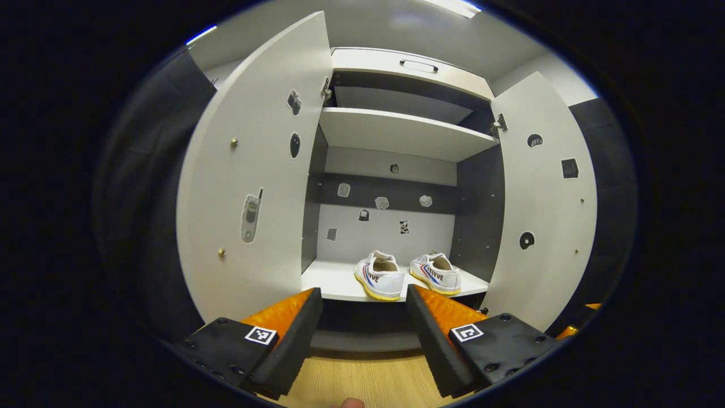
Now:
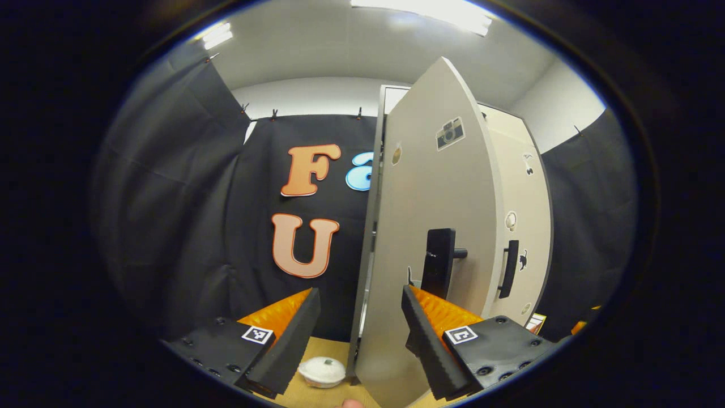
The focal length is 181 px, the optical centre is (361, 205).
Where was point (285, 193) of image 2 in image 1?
hidden
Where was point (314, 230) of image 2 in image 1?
hidden
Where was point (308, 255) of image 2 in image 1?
hidden
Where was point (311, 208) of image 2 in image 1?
hidden
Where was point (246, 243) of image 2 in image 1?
hidden
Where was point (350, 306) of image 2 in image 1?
hidden
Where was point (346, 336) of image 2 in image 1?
hidden
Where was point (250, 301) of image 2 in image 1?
hidden
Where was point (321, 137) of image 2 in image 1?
hidden
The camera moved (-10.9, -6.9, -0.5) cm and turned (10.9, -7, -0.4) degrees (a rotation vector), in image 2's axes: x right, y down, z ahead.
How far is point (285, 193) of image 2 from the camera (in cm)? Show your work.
Match in image 1: hidden, so can't triangulate
Depth ≈ 82.8 cm
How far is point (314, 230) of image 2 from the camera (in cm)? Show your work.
Match in image 1: hidden, so can't triangulate
Depth ≈ 80.5 cm
